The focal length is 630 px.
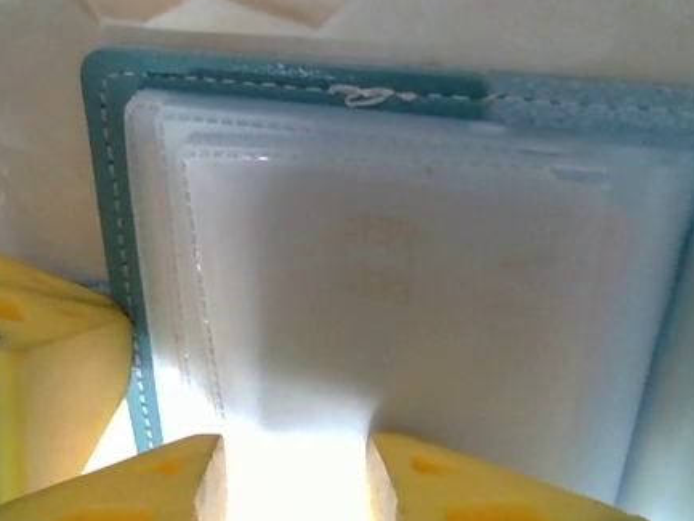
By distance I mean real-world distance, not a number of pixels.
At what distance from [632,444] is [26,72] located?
10.5 centimetres

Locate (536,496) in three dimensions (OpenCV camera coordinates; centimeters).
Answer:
(2.1, 2.6, 7.4)

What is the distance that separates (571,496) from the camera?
0.242ft

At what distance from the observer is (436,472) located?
79 millimetres

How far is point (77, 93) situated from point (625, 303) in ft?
0.273

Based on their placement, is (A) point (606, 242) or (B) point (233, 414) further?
(B) point (233, 414)

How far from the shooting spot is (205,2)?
8.2 cm

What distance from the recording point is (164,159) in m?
0.088

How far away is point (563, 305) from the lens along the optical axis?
80 mm

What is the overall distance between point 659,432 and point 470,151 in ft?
0.144

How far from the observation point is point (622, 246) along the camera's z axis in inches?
2.96

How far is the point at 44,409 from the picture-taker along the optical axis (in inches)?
3.12

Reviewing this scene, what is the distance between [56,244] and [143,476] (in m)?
0.054

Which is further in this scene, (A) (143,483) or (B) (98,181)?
(B) (98,181)

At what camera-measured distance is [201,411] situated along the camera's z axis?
108mm

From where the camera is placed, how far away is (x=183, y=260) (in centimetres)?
9.5

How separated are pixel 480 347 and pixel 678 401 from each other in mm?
25

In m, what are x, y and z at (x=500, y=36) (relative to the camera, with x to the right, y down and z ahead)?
(0.018, -0.026, 0.073)

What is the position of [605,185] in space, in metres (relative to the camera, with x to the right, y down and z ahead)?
(0.029, -0.009, 0.073)
